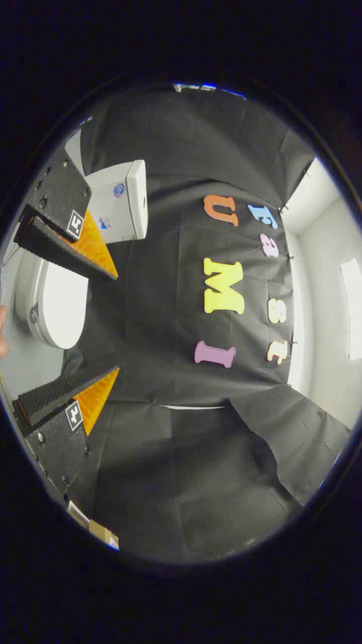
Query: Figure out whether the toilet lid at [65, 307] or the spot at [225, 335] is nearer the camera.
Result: the toilet lid at [65, 307]
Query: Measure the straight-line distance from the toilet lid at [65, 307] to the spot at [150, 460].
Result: 72.5 centimeters
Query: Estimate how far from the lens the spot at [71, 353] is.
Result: 96.1 centimeters
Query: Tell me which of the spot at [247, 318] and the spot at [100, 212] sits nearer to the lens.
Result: the spot at [100, 212]
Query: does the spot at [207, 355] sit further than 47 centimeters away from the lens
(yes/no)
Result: yes
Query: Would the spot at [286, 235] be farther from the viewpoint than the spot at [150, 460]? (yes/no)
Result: yes
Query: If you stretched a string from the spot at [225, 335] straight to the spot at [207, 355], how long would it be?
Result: 19.5 centimeters
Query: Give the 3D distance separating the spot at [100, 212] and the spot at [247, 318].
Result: 114.7 centimeters
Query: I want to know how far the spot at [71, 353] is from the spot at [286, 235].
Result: 241.9 centimeters
